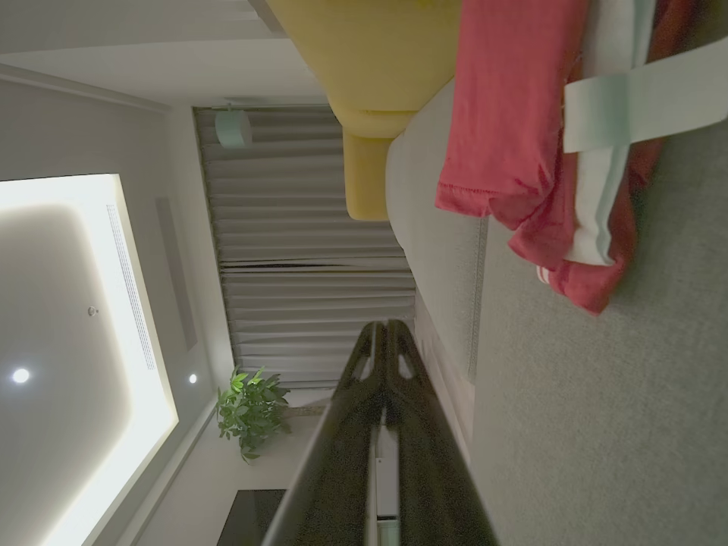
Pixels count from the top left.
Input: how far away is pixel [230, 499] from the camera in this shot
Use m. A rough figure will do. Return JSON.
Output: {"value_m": 2.87}
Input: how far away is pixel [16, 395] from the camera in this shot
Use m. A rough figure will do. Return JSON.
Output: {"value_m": 2.06}
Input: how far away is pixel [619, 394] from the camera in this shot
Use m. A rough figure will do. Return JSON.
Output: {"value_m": 0.16}
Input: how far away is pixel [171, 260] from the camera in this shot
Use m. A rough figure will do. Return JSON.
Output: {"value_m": 3.60}
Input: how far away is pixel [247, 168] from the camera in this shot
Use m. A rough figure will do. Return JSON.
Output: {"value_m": 3.65}
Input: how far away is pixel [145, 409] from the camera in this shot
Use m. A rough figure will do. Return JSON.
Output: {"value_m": 3.13}
